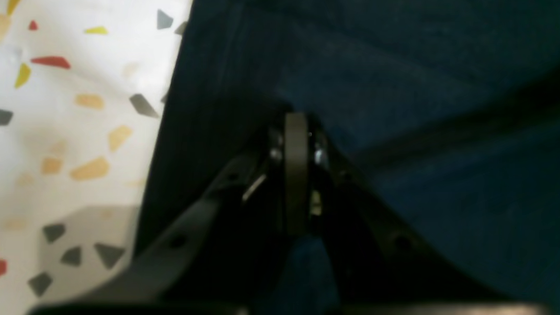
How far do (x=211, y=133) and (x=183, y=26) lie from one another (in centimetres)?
4.5

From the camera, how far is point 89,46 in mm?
111

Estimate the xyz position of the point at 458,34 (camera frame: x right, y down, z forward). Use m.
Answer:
(0.081, -0.056, 0.122)

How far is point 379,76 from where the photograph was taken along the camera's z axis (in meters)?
0.119

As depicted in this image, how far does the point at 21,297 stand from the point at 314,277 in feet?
0.343

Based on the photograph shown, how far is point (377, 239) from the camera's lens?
0.063m

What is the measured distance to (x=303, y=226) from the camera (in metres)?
0.103

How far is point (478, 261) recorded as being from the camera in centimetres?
11.5

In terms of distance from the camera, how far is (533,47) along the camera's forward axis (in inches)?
4.87

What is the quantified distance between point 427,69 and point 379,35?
0.085 ft

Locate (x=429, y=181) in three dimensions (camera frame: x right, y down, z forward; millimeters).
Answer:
(63, 10, 117)

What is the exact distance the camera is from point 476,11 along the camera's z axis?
0.124 m

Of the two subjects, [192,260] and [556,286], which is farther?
[556,286]

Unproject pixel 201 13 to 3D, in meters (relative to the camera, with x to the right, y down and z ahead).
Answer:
(-0.032, -0.059, 0.115)

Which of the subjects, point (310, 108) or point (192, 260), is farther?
point (310, 108)

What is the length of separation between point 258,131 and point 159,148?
0.124ft

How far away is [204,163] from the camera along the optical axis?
11.2cm

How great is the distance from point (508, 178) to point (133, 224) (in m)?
0.155

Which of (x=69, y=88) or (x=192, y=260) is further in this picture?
(x=69, y=88)

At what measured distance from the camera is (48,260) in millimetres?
106

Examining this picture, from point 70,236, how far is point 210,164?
56 millimetres
